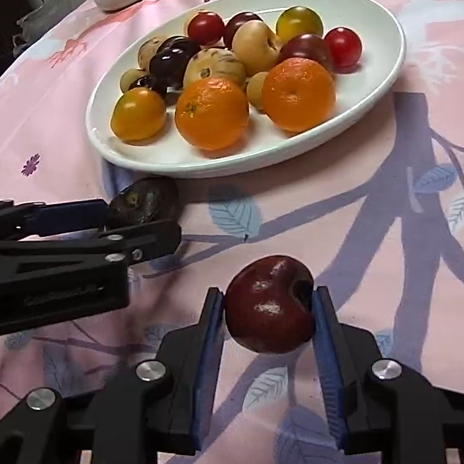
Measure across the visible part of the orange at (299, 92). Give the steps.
Physical size ≈ 4.5 cm
Endpoints: (264, 110), (332, 77)
Size in pixels = √((332 − 264)² + (110 − 77)²) = 76 px
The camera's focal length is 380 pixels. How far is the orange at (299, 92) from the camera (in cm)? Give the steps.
Distance = focal length × physical size ÷ size in pixels = 380 × 4.5 ÷ 76 = 22.5 cm
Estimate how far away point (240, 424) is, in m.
0.14
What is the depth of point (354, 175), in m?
0.21
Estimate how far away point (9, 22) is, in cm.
127.3
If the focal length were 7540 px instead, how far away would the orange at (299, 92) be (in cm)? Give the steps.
Distance = focal length × physical size ÷ size in pixels = 7540 × 4.5 ÷ 76 = 446.4 cm
